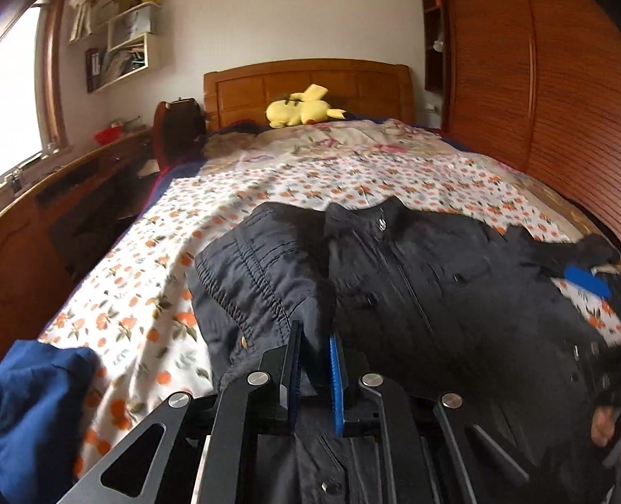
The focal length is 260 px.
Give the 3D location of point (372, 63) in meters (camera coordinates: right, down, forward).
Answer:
(0.441, -1.379, 1.457)

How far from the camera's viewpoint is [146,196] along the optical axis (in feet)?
3.180

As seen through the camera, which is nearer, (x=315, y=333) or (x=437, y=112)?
(x=315, y=333)

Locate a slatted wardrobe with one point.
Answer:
(567, 118)

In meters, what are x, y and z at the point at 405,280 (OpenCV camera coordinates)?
(0.142, 0.043, 0.365)

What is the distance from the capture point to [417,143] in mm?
1210

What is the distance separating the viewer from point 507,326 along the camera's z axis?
0.259 metres

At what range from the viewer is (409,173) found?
2.636ft

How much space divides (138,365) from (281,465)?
21.1 centimetres

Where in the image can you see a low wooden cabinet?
(26, 243)

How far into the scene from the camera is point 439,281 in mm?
357

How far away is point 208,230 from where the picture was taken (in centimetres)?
50.6

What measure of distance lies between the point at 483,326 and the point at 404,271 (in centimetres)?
15.1

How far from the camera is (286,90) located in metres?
1.489

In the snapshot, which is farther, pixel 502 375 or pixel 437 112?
pixel 437 112

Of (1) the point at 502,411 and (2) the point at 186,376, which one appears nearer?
(1) the point at 502,411

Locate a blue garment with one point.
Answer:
(30, 402)

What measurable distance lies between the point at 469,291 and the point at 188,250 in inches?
19.13

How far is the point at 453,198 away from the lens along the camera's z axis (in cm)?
62.8

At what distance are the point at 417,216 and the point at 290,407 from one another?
0.504 meters
